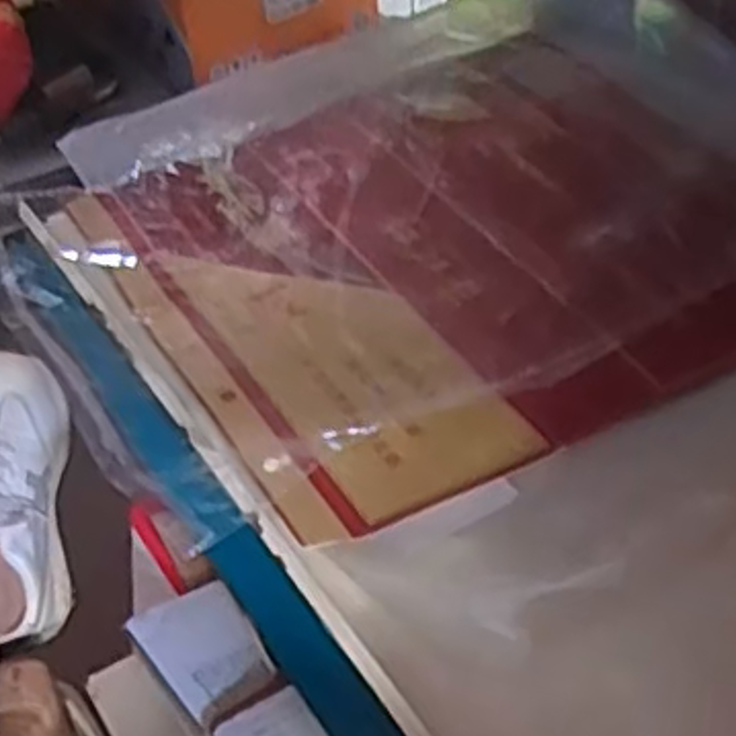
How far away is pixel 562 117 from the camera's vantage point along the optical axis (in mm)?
610

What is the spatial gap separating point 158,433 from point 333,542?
0.295 feet

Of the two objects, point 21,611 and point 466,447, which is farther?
point 21,611

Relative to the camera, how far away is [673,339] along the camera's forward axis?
488 mm

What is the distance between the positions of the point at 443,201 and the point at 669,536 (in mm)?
217

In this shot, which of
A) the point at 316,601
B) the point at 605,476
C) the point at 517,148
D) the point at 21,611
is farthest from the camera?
the point at 21,611

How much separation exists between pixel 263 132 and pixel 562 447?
0.735 feet

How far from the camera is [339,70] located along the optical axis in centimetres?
68.3

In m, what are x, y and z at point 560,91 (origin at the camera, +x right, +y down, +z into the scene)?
(0.100, -0.145, 0.633)

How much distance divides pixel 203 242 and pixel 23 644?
17.14 inches

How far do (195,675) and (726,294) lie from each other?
1.163ft

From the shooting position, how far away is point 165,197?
552 millimetres

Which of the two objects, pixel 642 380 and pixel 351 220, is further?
pixel 351 220

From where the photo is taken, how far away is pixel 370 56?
0.689 meters

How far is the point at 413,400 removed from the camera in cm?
47.0

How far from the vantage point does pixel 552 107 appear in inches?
24.44

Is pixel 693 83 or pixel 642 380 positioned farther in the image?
pixel 693 83

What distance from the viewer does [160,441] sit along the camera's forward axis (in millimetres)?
454

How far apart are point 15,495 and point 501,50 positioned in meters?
0.455

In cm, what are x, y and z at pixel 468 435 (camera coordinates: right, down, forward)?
(3.9, 2.7, 45.6)

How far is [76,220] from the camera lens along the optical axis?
584mm

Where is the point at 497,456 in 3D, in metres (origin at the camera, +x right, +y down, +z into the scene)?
(0.049, 0.034, 0.448)

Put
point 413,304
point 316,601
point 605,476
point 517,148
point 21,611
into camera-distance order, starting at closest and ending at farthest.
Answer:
point 316,601, point 605,476, point 413,304, point 517,148, point 21,611
